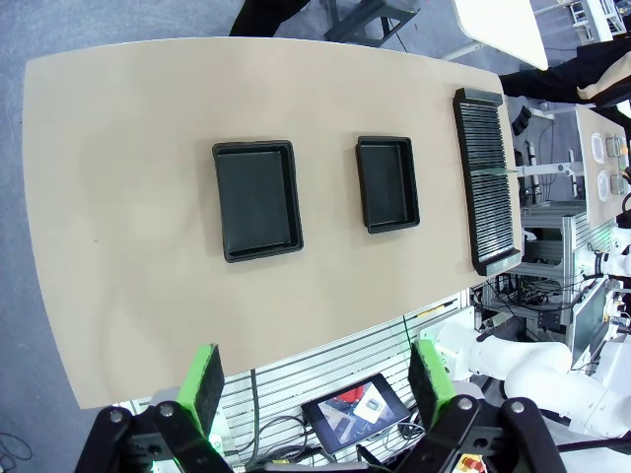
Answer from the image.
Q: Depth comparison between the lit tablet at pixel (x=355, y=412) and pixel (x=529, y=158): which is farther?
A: Pixel (x=529, y=158) is the farther one.
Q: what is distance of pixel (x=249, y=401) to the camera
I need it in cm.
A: It's 75.3 cm away.
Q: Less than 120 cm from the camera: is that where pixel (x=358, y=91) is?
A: yes
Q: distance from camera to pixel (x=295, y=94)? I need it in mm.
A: Roughly 619 mm.
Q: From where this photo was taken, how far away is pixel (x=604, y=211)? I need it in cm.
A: 146.7 cm or so.
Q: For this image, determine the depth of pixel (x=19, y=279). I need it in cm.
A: Its depth is about 103.6 cm.
